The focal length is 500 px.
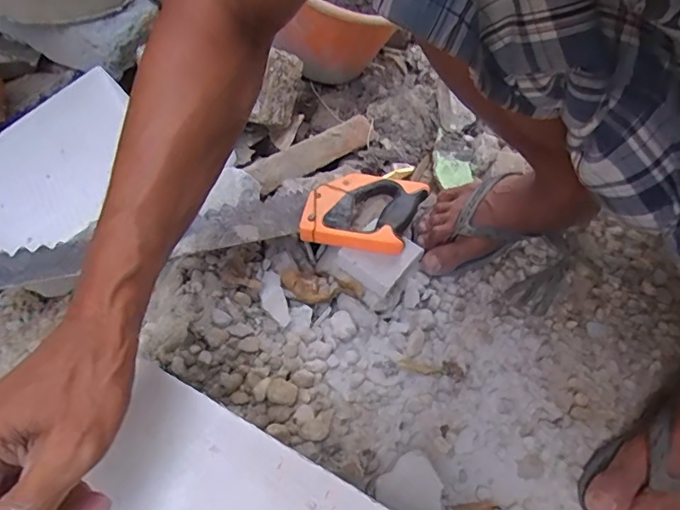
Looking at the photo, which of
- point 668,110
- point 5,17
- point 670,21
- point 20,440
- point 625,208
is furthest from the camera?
point 5,17

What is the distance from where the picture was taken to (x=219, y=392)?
53.2 cm

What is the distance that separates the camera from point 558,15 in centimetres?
27.5

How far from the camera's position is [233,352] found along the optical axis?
0.538 metres

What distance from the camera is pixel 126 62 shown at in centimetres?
69.4

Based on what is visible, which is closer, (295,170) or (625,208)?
(625,208)

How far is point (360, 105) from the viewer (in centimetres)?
81.0

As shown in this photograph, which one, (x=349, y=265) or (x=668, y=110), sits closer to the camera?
(x=668, y=110)

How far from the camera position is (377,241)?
57.0 centimetres

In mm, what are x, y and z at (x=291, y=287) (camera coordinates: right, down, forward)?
(-56, 38, 586)

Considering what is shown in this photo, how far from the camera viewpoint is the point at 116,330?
28.7 centimetres

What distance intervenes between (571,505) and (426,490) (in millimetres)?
163

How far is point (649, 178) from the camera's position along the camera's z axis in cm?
41.0

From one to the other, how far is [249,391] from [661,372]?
17.54 inches

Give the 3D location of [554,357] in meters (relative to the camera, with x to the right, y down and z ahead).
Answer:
(0.234, 0.112, 0.550)

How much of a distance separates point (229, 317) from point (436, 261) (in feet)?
0.825

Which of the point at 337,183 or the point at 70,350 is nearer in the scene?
the point at 70,350

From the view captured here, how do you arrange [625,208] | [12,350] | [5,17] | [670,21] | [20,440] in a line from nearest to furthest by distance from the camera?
[670,21] → [20,440] → [625,208] → [12,350] → [5,17]

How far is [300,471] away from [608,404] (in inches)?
13.79

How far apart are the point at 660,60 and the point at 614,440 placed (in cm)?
35.8

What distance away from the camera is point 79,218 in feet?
1.771

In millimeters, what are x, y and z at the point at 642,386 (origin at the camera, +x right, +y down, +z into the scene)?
(323, 140, 540)

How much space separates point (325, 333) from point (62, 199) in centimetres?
32.8
